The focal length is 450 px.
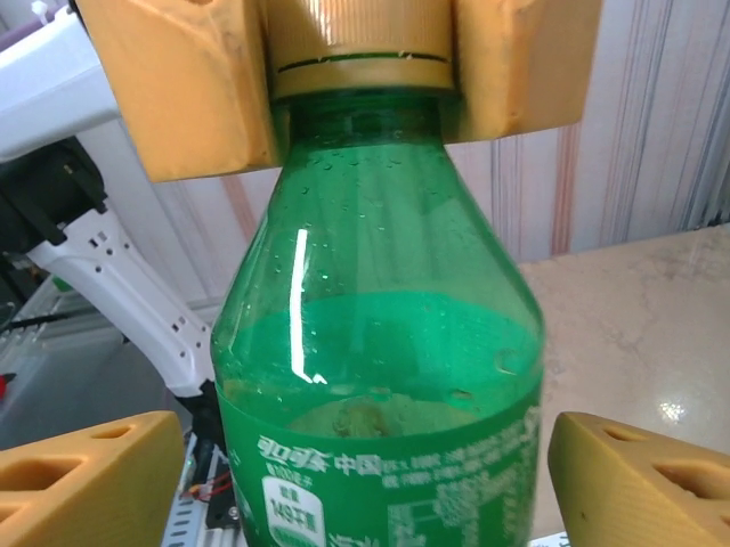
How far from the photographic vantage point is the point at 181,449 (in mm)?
96

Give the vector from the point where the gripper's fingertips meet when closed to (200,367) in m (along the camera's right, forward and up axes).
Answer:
(-0.161, 0.350, -0.062)

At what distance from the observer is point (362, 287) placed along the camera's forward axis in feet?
0.23

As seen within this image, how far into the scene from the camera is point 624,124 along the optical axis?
0.68 m

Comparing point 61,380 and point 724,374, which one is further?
point 61,380

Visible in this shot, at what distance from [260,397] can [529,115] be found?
5.9 cm

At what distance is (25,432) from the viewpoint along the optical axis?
65.6 cm

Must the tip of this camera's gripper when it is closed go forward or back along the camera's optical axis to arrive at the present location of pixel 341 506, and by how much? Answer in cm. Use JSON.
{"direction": "back", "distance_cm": 2.7}

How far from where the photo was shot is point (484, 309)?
71mm

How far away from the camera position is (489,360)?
69mm

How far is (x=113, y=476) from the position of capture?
0.234 ft

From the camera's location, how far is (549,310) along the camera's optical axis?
646 mm

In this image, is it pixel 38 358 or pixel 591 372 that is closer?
pixel 591 372

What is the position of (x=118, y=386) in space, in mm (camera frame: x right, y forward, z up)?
(-379, 692, -180)

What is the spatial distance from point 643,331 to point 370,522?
25.06 inches

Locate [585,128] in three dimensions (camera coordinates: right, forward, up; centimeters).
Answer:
(34.0, 67.8, 21.7)

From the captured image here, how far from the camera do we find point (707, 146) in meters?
0.70

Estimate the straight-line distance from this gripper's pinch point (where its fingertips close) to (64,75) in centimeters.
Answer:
26.4

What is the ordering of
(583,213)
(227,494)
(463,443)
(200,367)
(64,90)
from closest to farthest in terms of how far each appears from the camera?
(463,443) → (64,90) → (200,367) → (227,494) → (583,213)

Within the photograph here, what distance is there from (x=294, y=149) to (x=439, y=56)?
0.088ft

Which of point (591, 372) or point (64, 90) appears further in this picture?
point (591, 372)

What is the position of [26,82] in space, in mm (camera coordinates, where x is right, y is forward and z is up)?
(-195, 259, 110)

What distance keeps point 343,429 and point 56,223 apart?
1.299ft

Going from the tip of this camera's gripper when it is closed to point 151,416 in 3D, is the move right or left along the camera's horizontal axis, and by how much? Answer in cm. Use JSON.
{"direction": "left", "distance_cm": 4.2}

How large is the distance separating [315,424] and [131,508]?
0.127ft

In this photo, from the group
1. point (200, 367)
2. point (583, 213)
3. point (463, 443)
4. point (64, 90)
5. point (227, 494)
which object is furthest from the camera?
point (583, 213)
